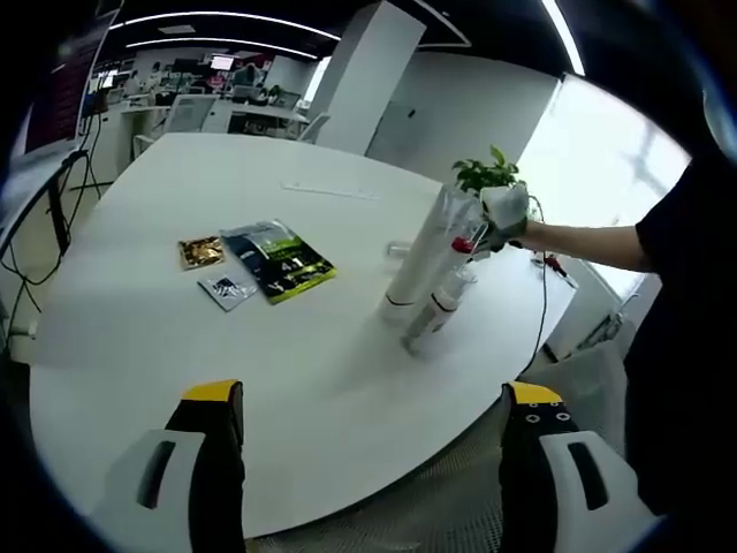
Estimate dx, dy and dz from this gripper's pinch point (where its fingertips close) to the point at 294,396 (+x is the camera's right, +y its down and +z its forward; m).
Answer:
(-0.069, 0.059, 0.070)

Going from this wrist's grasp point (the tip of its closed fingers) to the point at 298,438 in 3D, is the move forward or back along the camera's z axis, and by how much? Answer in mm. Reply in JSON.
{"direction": "forward", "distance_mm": 41}

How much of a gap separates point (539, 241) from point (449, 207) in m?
0.261

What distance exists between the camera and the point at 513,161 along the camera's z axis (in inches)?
82.09

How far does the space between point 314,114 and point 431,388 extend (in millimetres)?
3280

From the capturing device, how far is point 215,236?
0.996ft

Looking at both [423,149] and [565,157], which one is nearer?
[565,157]

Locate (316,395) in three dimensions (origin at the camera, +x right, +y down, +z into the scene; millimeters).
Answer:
(-53, 112, 204)

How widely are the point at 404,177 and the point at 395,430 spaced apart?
115.3 centimetres

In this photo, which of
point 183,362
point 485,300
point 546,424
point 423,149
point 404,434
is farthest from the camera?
point 423,149

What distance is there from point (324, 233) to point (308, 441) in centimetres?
34.4

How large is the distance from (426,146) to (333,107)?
4.403 feet

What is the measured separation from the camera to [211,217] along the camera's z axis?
1.097ft

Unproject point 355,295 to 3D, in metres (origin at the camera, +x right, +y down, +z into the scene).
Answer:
(-0.025, 0.027, 0.336)

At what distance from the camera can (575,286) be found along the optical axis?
121.0cm

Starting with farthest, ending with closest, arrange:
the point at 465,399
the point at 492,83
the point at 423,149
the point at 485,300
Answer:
the point at 423,149
the point at 492,83
the point at 485,300
the point at 465,399

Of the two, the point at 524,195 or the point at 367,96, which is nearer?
the point at 524,195

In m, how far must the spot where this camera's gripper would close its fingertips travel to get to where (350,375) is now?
0.126

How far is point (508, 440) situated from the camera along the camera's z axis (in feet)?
0.234

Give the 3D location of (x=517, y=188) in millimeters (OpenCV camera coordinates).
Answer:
(221, -134, 308)

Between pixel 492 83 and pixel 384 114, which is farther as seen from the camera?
pixel 384 114

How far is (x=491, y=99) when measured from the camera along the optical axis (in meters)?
2.084

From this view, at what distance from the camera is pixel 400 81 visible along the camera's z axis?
3.059m

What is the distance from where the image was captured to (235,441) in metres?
0.061

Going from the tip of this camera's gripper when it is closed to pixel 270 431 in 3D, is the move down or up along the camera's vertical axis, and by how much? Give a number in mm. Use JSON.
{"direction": "down", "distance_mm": 79}

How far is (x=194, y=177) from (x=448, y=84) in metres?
3.474

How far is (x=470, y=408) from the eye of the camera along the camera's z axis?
25.3cm
